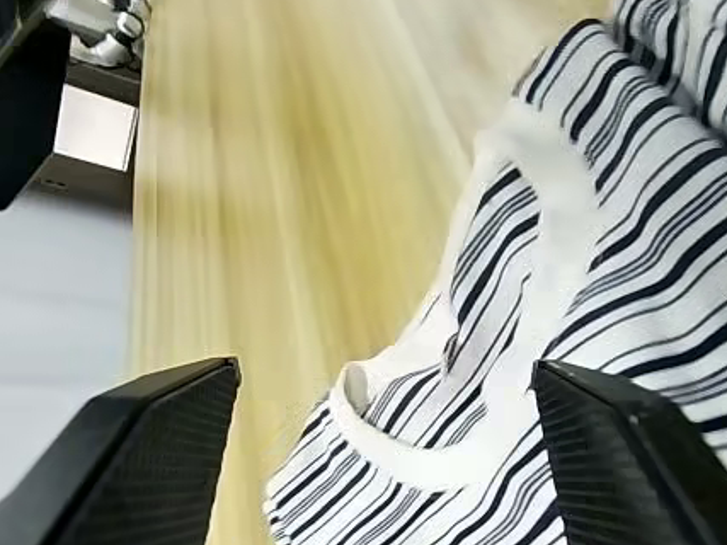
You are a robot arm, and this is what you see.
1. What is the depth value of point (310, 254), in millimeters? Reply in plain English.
The distance between the lens and point (310, 254) is 357 mm.
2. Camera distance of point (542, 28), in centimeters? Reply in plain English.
The camera sees point (542, 28) at a depth of 20.5 cm.
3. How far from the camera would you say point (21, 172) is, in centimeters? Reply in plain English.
From where the picture was taken, point (21, 172) is about 20.1 cm away.
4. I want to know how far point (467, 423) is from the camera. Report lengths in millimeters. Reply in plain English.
Measured from the camera, point (467, 423) is 183 mm away.
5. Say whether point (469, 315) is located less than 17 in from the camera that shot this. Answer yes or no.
Yes
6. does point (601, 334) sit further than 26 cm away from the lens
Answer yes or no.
No
